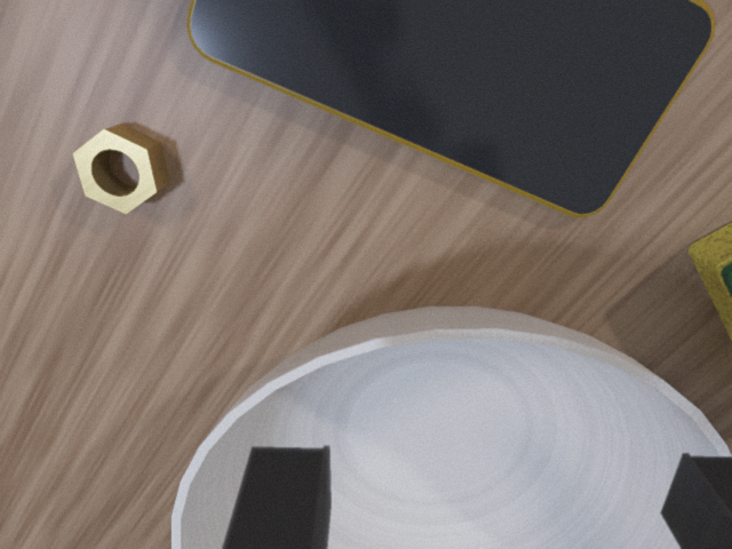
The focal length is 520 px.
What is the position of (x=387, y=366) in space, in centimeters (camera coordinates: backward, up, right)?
(-22.2, -3.9, 0.9)

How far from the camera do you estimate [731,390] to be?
230 millimetres

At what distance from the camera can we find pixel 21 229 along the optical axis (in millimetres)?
204

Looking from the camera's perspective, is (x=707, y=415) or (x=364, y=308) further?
(x=707, y=415)

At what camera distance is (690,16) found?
0.528ft

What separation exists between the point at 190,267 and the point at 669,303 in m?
0.195

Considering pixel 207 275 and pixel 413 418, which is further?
pixel 413 418

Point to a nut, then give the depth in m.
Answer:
(103,175), 0.187 m

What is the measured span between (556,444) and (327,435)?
0.337 feet

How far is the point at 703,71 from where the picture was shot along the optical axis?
0.575 feet

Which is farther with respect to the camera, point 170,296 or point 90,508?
point 90,508

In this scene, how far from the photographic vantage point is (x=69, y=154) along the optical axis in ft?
0.628

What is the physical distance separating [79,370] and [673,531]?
229 mm

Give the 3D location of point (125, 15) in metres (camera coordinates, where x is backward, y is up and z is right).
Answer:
(-0.171, 0.085, -0.079)

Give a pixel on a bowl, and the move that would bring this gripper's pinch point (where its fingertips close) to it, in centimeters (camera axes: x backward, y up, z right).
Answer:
(461, 437), offset (-14.0, -3.6, 1.8)

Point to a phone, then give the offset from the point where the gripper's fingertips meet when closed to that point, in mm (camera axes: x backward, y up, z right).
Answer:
(478, 78), offset (-70, 103, 11)

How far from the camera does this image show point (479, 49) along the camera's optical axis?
0.166m

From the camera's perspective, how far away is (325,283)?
8.33 inches

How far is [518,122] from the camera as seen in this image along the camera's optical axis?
17.6cm

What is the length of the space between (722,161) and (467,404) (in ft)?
0.447
